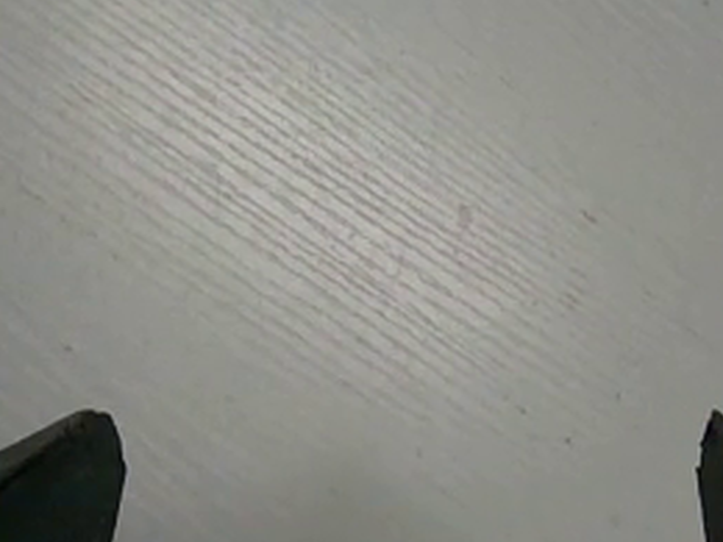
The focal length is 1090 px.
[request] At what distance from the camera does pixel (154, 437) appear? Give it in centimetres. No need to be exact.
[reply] 26
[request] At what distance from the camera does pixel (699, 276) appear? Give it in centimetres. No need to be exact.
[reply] 28
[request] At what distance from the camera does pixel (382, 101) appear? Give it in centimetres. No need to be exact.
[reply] 27
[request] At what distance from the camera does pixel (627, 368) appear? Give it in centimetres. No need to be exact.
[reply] 28
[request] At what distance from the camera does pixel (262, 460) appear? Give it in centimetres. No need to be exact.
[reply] 26
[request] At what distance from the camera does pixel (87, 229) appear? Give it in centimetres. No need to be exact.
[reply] 26
